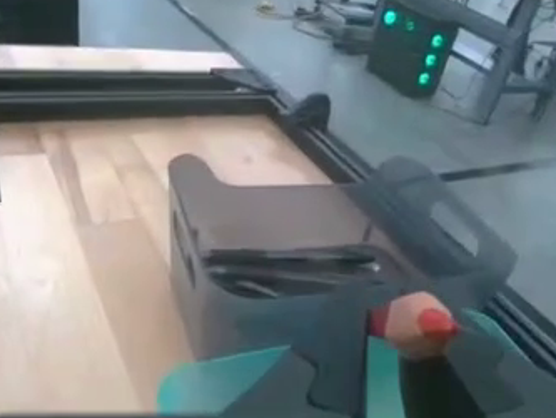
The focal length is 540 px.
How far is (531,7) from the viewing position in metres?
3.04

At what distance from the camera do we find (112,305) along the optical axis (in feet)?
1.14

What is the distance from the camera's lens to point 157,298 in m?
0.36

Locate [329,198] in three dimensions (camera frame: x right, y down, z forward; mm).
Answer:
(40, -8, 414)

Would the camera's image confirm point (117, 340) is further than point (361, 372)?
Yes

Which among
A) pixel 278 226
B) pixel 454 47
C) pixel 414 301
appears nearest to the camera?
pixel 414 301

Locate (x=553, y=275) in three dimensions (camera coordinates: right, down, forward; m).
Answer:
(1.104, 0.264, 2.093)

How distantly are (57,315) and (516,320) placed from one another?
0.31 meters

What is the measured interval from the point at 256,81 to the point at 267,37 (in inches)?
127.51

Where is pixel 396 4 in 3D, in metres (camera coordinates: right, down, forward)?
(0.744, -1.278, 3.362)

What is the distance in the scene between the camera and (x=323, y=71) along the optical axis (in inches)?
136.16

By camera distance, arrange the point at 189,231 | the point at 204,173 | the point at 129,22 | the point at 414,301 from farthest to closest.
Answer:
the point at 129,22, the point at 204,173, the point at 189,231, the point at 414,301

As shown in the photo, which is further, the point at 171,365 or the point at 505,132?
the point at 505,132

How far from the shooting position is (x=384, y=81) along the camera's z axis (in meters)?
3.54

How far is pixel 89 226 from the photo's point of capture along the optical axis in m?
0.41

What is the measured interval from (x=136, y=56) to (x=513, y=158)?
107.81 inches

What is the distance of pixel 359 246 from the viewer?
17.20 inches

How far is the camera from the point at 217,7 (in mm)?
3934

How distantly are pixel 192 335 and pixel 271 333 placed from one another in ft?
0.23

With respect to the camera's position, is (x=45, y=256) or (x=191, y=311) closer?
(x=191, y=311)

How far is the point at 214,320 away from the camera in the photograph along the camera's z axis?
0.910 feet

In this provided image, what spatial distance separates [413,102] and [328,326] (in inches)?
135.38

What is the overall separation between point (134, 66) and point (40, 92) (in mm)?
127
